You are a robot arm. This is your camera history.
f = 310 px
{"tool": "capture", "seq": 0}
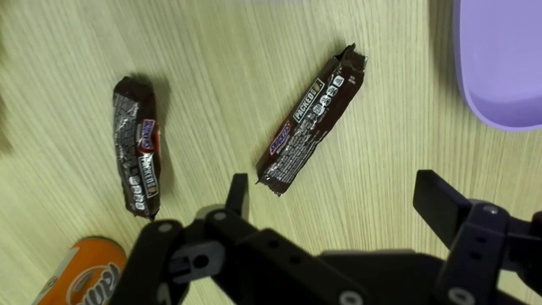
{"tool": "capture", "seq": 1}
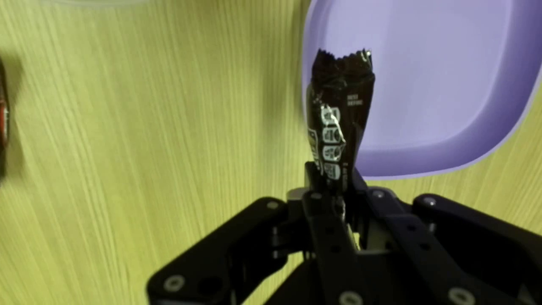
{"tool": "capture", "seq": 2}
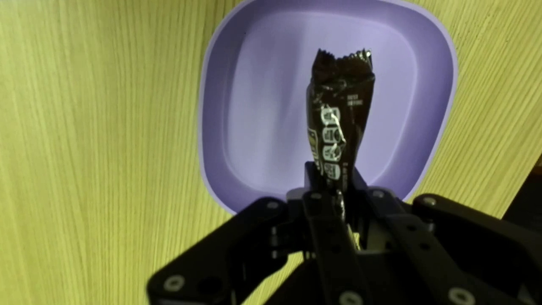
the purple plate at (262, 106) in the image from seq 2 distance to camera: 9.8 inches
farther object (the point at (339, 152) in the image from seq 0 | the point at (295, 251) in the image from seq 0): the point at (339, 152) in the image from seq 0
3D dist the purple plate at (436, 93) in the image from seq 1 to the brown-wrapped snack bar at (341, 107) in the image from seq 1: 7.3 inches
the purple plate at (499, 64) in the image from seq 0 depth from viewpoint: 10.2 inches
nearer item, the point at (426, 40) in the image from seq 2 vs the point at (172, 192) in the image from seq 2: the point at (426, 40) in the image from seq 2
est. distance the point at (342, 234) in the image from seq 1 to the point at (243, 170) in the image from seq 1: 8.3 inches
